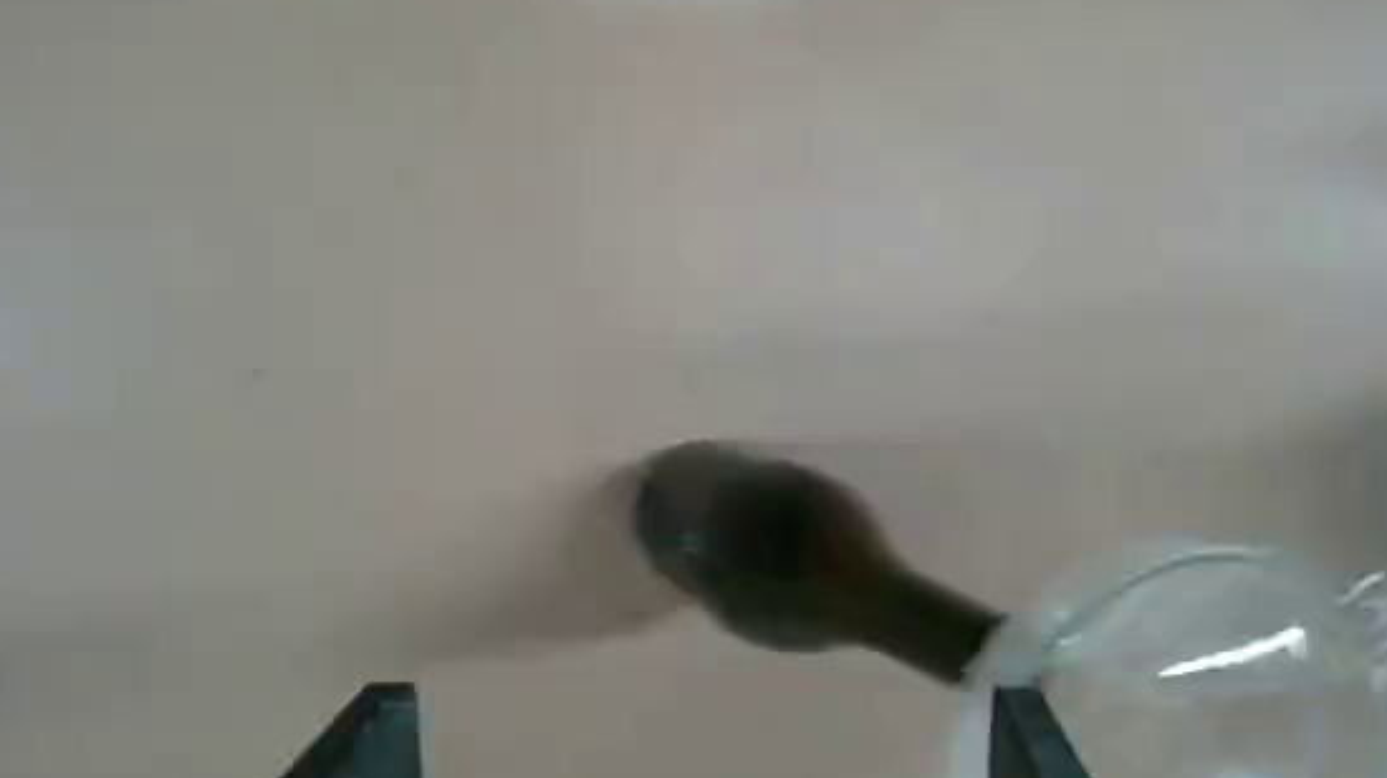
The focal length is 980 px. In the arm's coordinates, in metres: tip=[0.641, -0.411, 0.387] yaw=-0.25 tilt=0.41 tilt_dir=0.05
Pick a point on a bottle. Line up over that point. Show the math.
Bottle: pixel (764, 544)
Where the gripper would land: (479, 472)
Offset right in the picture ~ 0.103 m
Offset up in the picture ~ -0.020 m
Picture right, in the arm's axes = (cos(yaw), sin(yaw)) = (cos(-0.25), sin(-0.25)) = (0.969, -0.247)
Picture up, in the arm's axes = (-sin(yaw), cos(yaw)) = (0.247, 0.969)
Move = offset right * picture right + offset up * picture up = 0.103 * (0.969, -0.247) + (-0.020) * (0.247, 0.969) = (0.095, -0.045) m
New position = tip + move = (0.641, -0.411) + (0.095, -0.045) = (0.736, -0.456) m
Distance to move = sqrt(0.095**2 + (-0.045)**2) = 0.105 m
Lined up already (within 0.02 m)? 0.105 >= 0.02, so no
